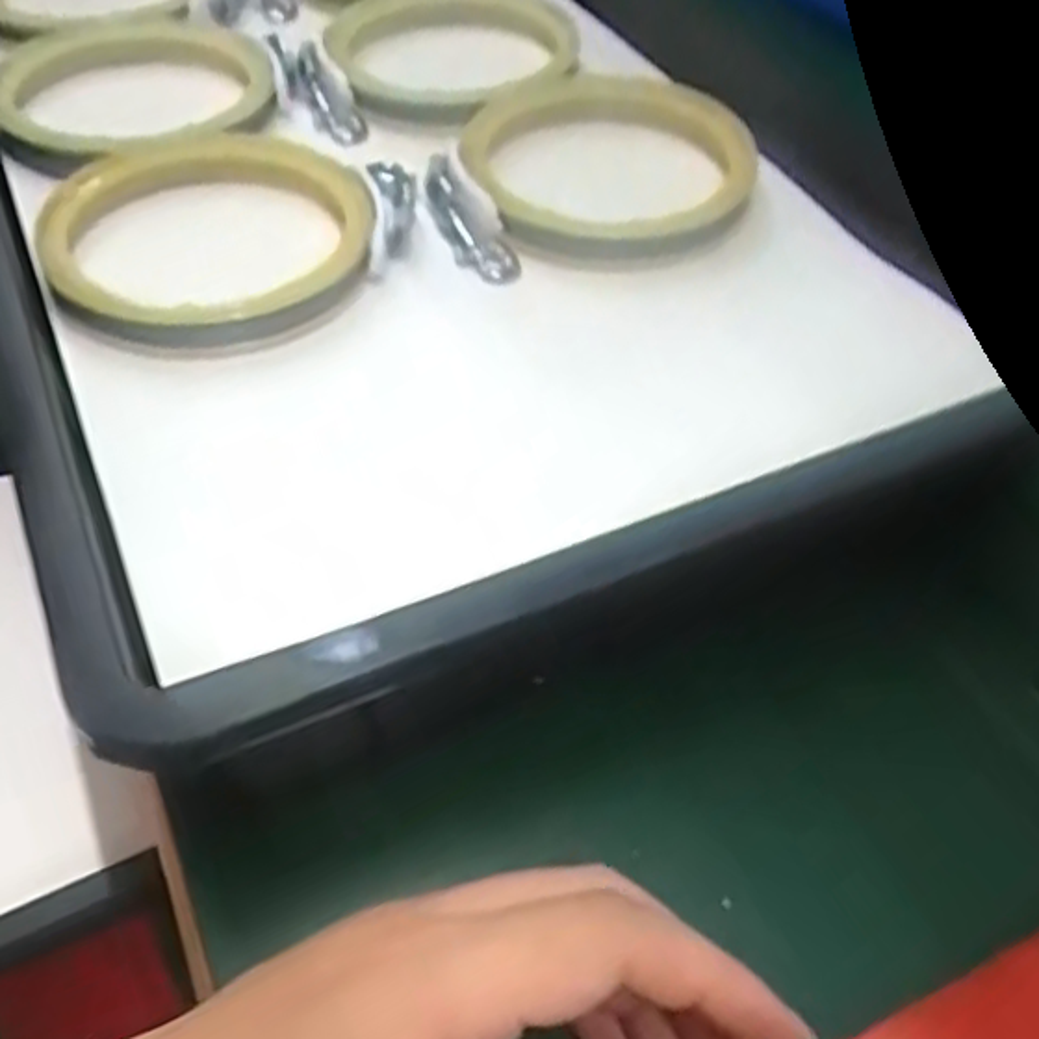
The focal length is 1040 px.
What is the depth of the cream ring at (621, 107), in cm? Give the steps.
Endpoints: (457, 153), (756, 174)
True span ≈ 12.7 cm
Apparent span = sqrt((756 - 457)^2 + (174 - 153)^2) = 300 px
Depth = focal length * true span / apparent span = 1040 * 12.7 / 300 = 44.0 cm
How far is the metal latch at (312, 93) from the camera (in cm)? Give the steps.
Endpoints: (274, 33), (352, 145)
True span ≈ 6.4 cm
Apparent span = sqrt((352 - 274)^2 + (145 - 33)^2) = 136 px
Depth = focal length * true span / apparent span = 1040 * 6.4 / 136 = 48.9 cm
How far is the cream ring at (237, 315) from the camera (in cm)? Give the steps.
Endpoints: (35, 235), (373, 235)
True span ≈ 13.1 cm
Apparent span = 373 - 35 = 338 px
Depth = focal length * true span / apparent span = 1040 * 13.1 / 338 = 40.3 cm
